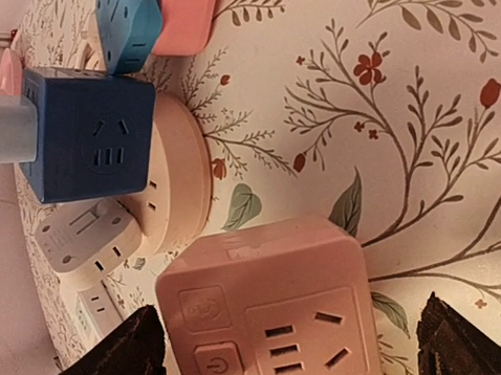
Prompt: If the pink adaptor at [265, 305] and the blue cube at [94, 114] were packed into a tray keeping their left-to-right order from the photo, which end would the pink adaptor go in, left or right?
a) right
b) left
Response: a)

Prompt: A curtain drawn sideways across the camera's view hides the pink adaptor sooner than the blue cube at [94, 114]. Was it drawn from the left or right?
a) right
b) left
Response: a)

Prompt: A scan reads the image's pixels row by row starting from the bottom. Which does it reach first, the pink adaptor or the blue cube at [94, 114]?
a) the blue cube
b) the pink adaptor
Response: b)

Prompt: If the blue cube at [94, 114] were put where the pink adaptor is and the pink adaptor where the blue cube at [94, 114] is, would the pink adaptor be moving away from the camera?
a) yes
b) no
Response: a)

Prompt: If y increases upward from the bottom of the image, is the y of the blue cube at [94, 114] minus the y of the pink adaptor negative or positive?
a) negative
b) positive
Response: b)

